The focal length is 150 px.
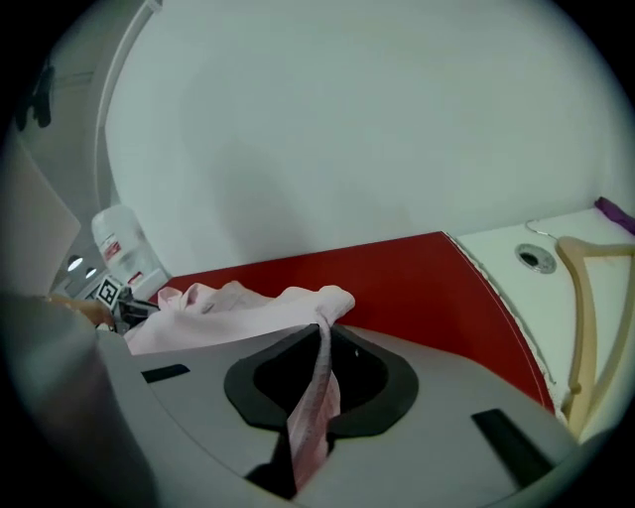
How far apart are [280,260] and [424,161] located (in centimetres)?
34.9

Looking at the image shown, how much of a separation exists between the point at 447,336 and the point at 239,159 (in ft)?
1.380

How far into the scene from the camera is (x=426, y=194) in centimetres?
21.1

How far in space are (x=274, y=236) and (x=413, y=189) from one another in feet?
0.960

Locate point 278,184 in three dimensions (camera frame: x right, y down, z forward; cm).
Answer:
(-8.8, -13.1, 26.5)

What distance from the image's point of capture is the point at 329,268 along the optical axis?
0.255m

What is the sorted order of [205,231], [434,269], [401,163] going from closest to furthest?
[434,269] → [401,163] → [205,231]

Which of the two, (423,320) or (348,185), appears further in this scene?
(348,185)

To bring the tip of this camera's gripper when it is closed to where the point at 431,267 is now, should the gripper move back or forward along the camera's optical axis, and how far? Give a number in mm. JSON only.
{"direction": "forward", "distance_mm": 70}

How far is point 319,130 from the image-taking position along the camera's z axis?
20.2 centimetres

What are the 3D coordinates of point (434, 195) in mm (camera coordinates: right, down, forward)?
(183, -94, 207)

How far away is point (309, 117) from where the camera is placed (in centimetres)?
19.4

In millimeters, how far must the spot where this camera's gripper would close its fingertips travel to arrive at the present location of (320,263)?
175

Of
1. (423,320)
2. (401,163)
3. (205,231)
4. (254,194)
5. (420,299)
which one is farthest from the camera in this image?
(205,231)

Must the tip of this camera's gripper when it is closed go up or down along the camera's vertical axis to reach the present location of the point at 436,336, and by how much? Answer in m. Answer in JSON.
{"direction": "down", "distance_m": 0.026}

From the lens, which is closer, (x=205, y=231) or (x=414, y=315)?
(x=414, y=315)

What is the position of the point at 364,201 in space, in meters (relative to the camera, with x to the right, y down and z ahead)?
(0.070, -0.087, 0.246)

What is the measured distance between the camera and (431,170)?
0.190 m

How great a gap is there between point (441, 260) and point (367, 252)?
0.118 m

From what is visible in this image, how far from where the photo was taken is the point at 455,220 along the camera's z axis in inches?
8.38

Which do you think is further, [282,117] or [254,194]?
[254,194]

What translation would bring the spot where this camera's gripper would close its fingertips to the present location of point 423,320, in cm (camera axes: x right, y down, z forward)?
(10.7, 1.6, 2.0)

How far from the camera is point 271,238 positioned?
1.100 ft

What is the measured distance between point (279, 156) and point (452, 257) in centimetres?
32.6

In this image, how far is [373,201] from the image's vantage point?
0.241 meters

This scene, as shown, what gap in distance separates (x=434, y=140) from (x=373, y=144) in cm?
9.7

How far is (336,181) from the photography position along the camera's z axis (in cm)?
23.9
